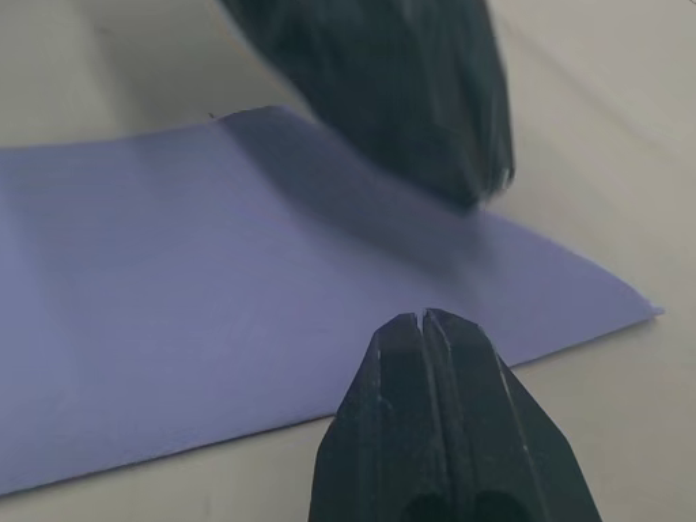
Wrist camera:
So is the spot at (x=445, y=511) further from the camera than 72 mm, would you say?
Nope
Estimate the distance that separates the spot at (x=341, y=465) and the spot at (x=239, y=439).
50 mm
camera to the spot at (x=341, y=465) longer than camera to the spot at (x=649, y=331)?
Nope
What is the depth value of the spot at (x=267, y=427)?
105 mm
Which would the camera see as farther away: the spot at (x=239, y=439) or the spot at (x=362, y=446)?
The spot at (x=239, y=439)
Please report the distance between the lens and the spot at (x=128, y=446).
103 mm
